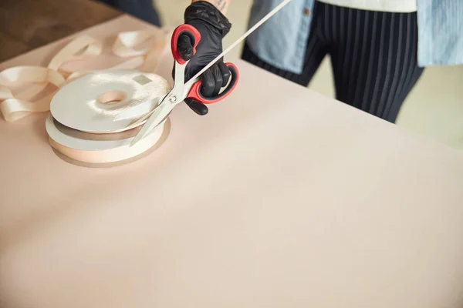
- please estimate depth for the scissors blade seen at column 139, row 109
[a] 101.6 cm [b] 49.0 cm [c] 23.7 cm
- a
- How far away does the ribbon spool seen at column 96, row 115 sit from the point where this was shot?
[a] 56.8 cm [b] 101.3 cm
- b
- i need the depth for the scissors seen at column 183, row 87
[a] 100.2 cm [b] 189.6 cm [c] 358.8 cm [d] 52.9 cm
- a
- which of point column 55, row 27 and point column 261, row 142 does the camera see from farther away
[a] point column 55, row 27 [b] point column 261, row 142
- a
- How far does the camera sit from point column 367, row 131?
[a] 107.0 cm [b] 60.4 cm
- a
- Estimate how far from the lens point column 174, row 226 is.
[a] 197.0 cm [b] 92.1 cm
- b
